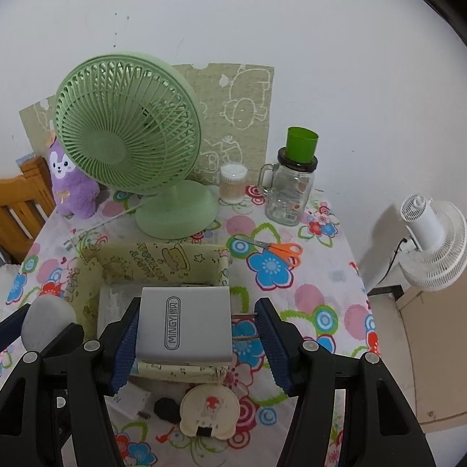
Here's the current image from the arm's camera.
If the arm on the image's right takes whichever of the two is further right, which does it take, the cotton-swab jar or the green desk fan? the cotton-swab jar
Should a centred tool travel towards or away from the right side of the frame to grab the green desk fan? away from
